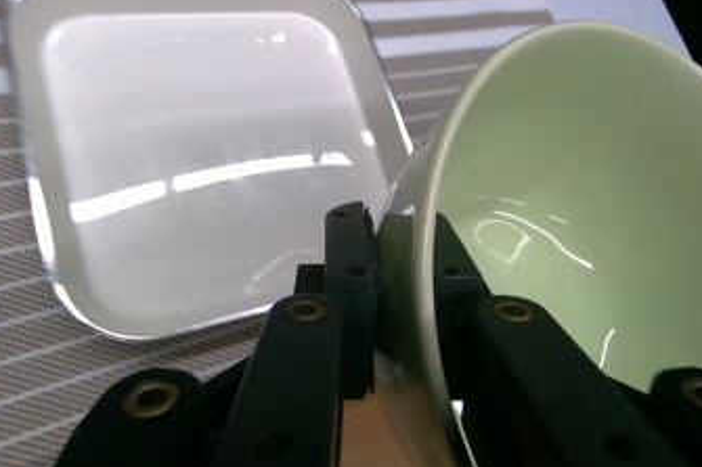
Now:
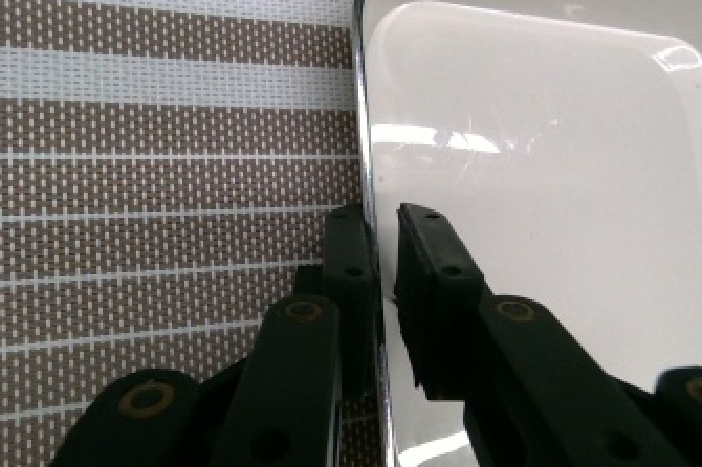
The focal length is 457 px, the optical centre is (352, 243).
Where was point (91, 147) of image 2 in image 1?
out of view
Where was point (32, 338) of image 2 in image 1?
out of view
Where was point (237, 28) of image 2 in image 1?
out of view
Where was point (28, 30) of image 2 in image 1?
out of view
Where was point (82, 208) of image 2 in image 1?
out of view
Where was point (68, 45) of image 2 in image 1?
out of view
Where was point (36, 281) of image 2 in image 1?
out of view
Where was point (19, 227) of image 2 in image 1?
out of view
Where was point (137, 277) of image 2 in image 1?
out of view
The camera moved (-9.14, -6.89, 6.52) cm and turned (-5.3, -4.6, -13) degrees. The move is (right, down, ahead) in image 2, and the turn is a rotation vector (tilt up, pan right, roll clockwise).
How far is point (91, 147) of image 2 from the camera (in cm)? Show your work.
Match in image 1: out of view, so can't triangulate
Depth ~ 9.5 cm
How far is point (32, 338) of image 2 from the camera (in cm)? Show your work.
Match in image 1: out of view, so can't triangulate
Depth ~ 8.8 cm
